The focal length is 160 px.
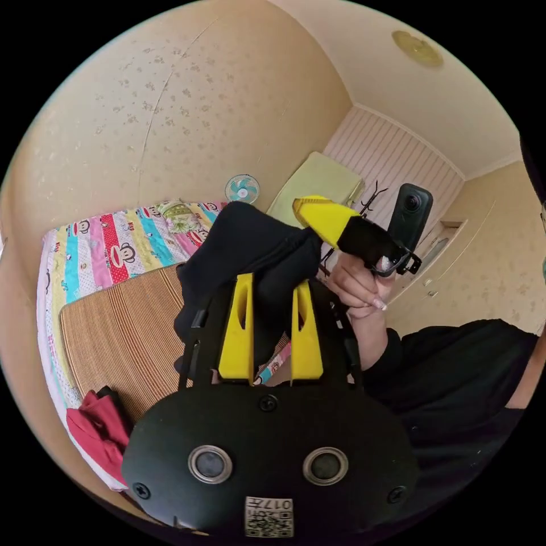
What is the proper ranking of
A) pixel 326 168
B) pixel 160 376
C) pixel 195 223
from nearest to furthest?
pixel 160 376 < pixel 195 223 < pixel 326 168

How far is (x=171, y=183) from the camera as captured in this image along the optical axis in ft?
3.490

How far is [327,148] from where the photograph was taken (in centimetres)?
204.8

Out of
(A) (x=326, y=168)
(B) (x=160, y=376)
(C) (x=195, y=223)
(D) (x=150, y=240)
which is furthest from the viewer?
(A) (x=326, y=168)

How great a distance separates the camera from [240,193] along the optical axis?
1451 millimetres

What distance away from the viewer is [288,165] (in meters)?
1.941

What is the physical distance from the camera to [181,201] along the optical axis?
3.984 ft

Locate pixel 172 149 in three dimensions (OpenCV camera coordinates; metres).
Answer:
(-0.812, -1.003, 0.842)

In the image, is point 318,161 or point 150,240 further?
point 318,161

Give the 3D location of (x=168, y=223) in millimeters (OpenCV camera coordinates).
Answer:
(-838, -425, 1036)

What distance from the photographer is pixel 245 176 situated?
134.6cm

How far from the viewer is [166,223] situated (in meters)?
1.038

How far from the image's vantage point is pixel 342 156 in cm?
197.7

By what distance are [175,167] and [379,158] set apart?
2.632 metres

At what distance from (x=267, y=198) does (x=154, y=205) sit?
1.586m

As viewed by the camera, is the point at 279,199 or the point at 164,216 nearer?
the point at 164,216

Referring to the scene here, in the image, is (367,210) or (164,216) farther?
(367,210)

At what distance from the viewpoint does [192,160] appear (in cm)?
105.0

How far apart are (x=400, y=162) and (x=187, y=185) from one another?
9.132 feet

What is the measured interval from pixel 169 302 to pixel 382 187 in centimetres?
279.7

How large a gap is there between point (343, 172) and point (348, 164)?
0.972ft

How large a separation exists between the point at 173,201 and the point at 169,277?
2.788 feet

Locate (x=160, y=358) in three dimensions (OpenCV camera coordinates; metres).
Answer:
(-0.468, 0.320, 0.499)
